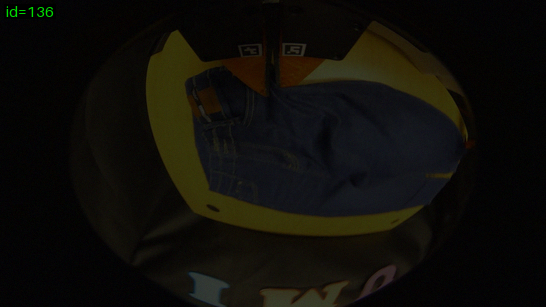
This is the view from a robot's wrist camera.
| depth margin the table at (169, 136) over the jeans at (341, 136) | 8.6 centimetres |
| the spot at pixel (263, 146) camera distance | 21.3 centimetres |
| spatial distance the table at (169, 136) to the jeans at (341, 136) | 35.5 centimetres |
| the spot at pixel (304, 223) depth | 38.5 centimetres |
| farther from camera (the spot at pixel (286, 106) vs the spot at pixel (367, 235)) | the spot at pixel (367, 235) |
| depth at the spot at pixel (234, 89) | 16.4 centimetres |
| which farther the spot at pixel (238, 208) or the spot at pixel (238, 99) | the spot at pixel (238, 208) |
